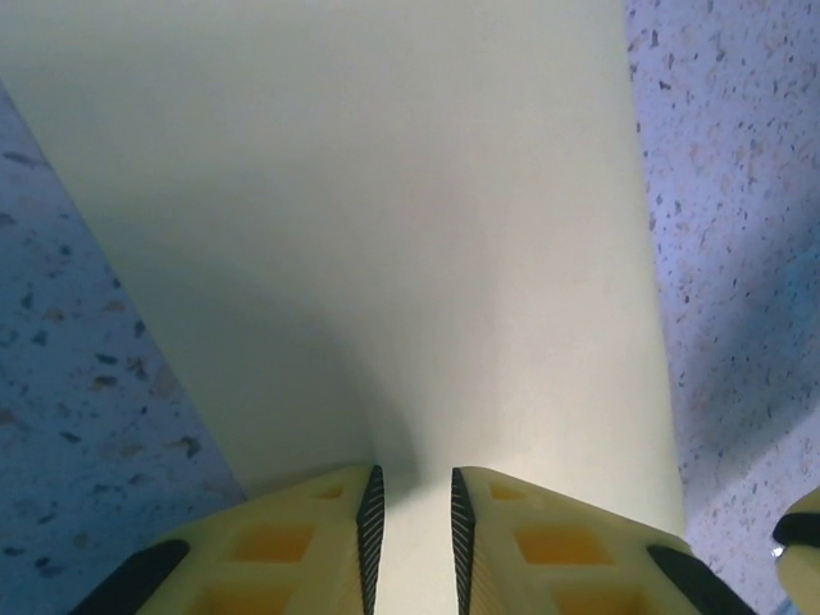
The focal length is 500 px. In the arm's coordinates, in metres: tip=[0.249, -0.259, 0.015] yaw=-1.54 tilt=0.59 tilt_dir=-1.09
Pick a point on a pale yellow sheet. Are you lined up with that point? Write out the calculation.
Pale yellow sheet: at (365, 210)
Going straight down, the gripper lands at: (402, 476)
Gap right in the picture ≈ -0.006 m
Gap up in the picture ≈ 0.051 m
Picture right, in the arm's axes = (cos(yaw), sin(yaw)) = (cos(-1.54), sin(-1.54)) = (0.031, -1.000)
Picture up, in the arm's axes = (-sin(yaw), cos(yaw)) = (1.000, 0.031)
Move = gap right * picture right + gap up * picture up = -0.006 * (0.031, -1.000) + 0.051 * (1.000, 0.031) = (0.051, 0.008) m
New position = tip + move = (0.249, -0.259) + (0.051, 0.008) = (0.300, -0.251) m
Length of the move = sqrt(0.051^2 + 0.008^2) = 0.052 m
Lined up (within 0.02 m)? 0.052 >= 0.02, so no
